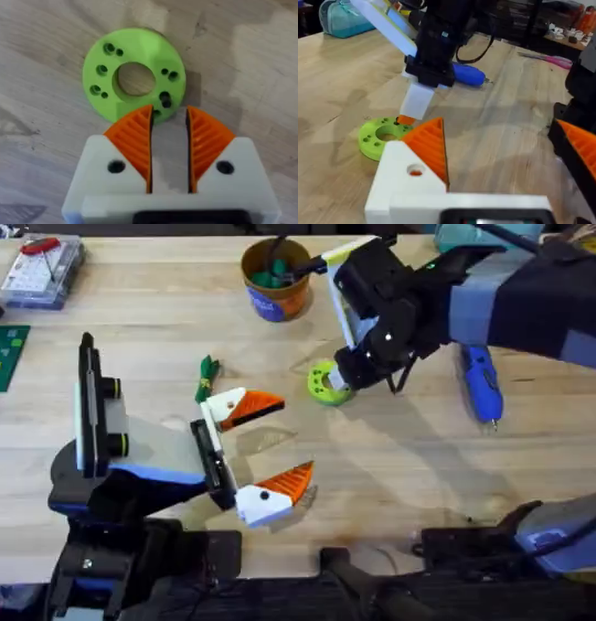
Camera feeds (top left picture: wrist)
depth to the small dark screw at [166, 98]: 20.1 cm
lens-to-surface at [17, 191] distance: 28.2 cm
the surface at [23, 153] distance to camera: 25.9 cm
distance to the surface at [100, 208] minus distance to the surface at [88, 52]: -9.8 cm
